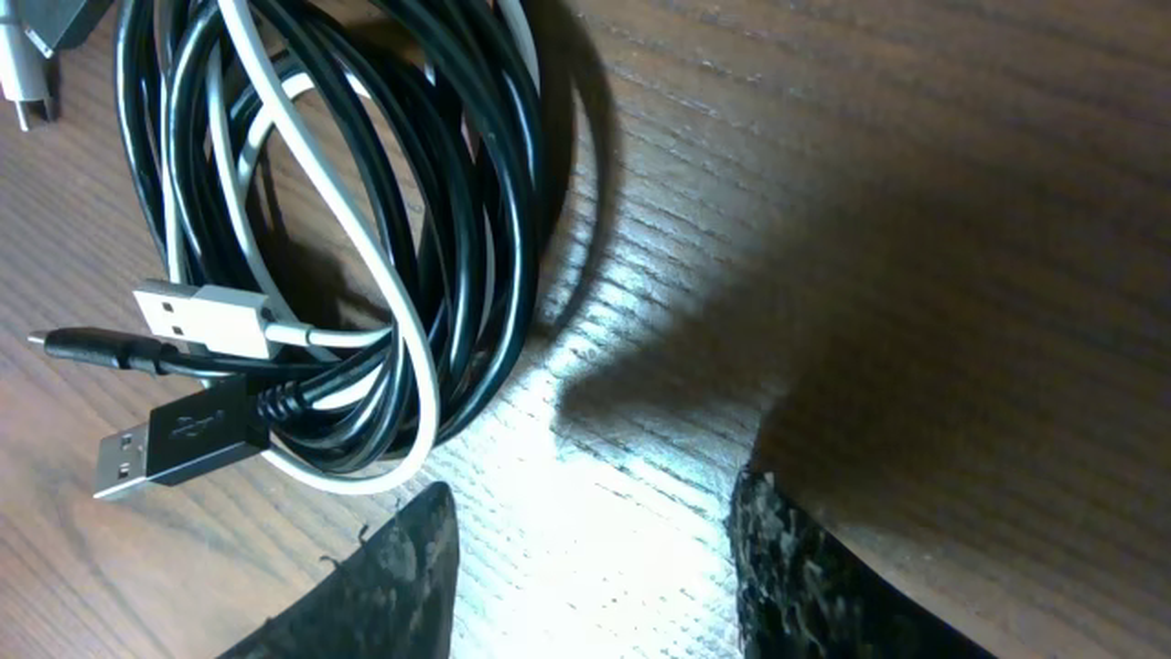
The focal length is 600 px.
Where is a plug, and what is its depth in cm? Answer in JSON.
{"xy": [205, 431], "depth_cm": 11.0}
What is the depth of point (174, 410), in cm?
11.2
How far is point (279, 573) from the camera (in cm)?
15.7
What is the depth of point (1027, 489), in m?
0.082
